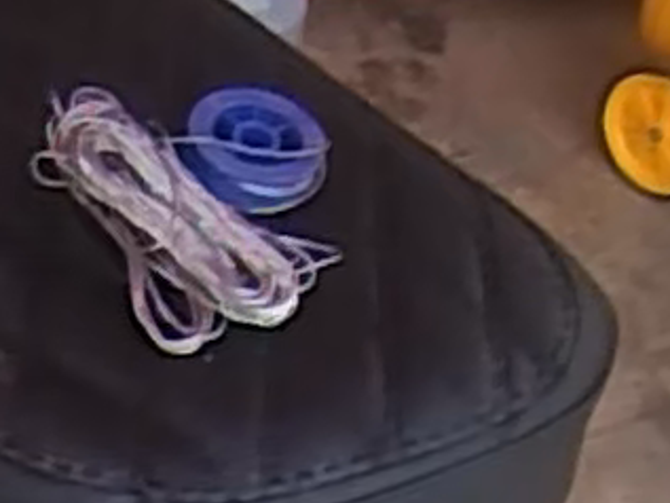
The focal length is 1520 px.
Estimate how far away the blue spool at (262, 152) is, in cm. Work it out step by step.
Endpoints: (176, 144), (329, 144)
True size ≈ 4.2 cm
Size in pixels = 329 - 176 = 153 px
Distance from the camera = focal length × true size / size in pixels = 1520 × 4.2 / 153 = 41.7 cm
